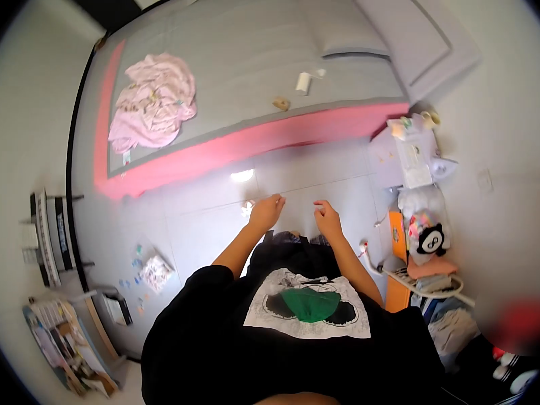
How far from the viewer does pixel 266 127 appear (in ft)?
3.613

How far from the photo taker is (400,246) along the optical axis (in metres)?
1.176

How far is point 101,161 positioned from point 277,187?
1649 mm

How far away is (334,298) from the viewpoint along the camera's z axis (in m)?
0.272

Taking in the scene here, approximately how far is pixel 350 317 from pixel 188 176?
4.786 feet

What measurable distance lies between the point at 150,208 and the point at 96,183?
89.8cm

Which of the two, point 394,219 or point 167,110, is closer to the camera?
point 167,110

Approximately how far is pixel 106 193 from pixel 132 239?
55.1cm

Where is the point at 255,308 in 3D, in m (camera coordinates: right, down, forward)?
(-0.021, 0.141, 0.249)

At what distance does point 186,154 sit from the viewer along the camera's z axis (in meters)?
1.207

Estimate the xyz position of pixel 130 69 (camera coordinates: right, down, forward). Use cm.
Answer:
(-101.5, -93.4, 99.6)

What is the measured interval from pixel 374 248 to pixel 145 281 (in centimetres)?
185.9

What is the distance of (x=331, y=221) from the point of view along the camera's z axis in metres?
0.519

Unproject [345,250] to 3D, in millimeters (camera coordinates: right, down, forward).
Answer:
(184, 120, 476)

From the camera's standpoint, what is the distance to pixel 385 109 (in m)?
0.994

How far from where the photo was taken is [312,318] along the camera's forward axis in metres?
0.241

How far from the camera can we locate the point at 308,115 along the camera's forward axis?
1045 millimetres

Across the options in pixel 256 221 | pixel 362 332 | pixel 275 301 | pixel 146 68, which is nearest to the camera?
pixel 362 332

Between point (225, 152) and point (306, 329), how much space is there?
1212 mm

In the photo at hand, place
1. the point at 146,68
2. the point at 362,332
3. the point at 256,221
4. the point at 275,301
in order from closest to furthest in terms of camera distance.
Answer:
the point at 362,332, the point at 275,301, the point at 256,221, the point at 146,68

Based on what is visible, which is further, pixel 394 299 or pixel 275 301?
pixel 394 299

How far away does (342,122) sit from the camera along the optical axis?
44.53 inches

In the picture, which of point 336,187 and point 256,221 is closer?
point 256,221
